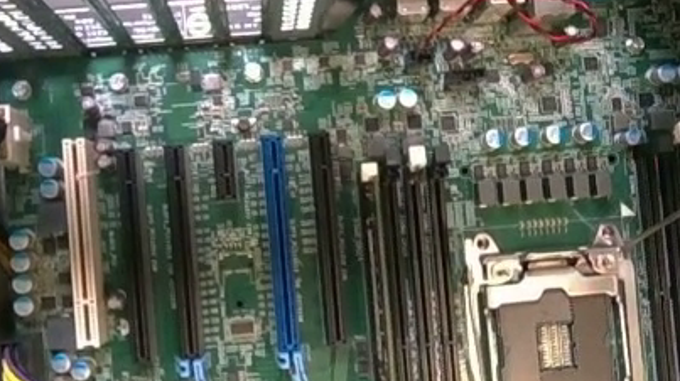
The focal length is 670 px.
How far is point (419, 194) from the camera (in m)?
0.284
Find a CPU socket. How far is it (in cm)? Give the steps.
Location: (552, 314)
Opposite edges: (478, 352), (641, 337)
Size in the image = sqrt((641 - 478)^2 + (352 - 337)^2) = 164 px
Real size ≈ 7.3 cm
Distance = focal length * real size / size in the image = 670 * 7.3 / 164 = 29.8 cm
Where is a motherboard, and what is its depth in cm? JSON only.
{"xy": [350, 235], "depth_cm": 28.7}
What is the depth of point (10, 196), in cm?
28.4
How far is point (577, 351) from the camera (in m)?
0.286
